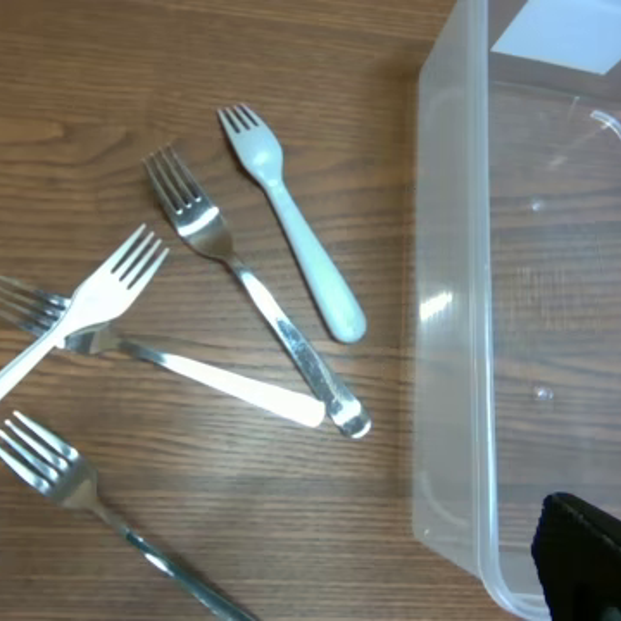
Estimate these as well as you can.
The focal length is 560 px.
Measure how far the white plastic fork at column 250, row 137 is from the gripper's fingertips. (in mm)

around 270 mm

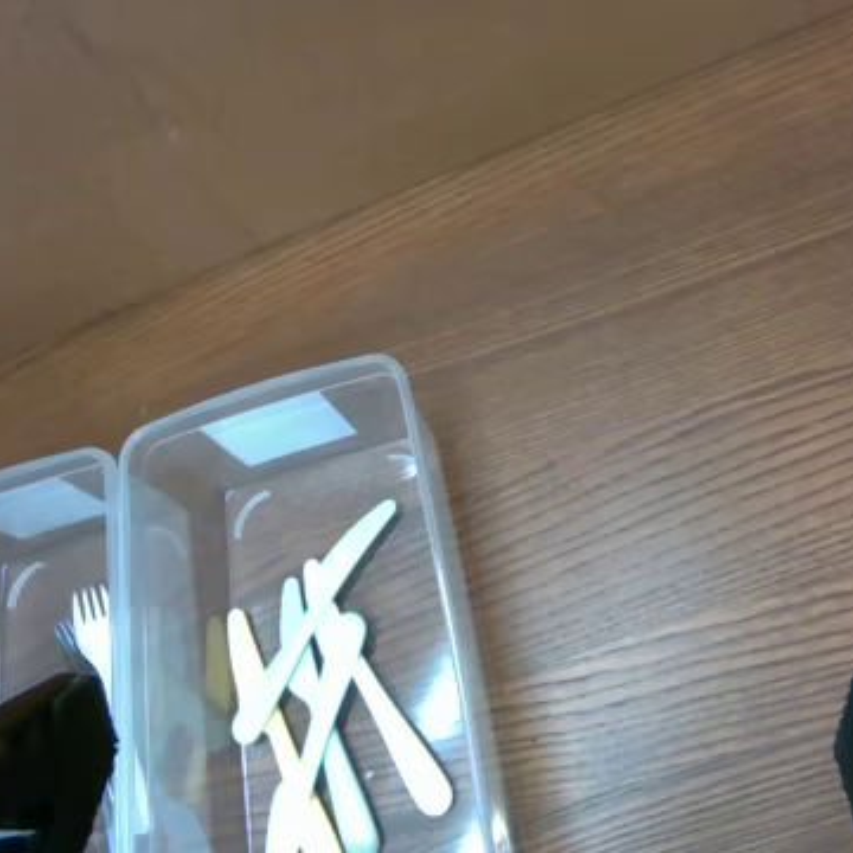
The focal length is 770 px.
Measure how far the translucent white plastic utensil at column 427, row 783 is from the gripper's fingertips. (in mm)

around 380 mm

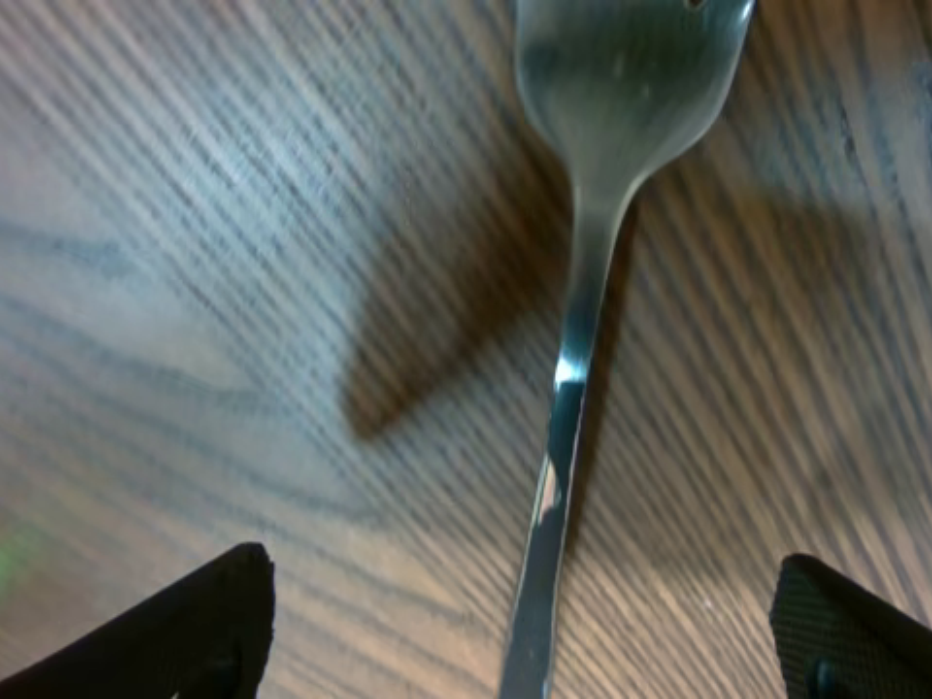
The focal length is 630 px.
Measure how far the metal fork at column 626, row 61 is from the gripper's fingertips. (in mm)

around 72 mm

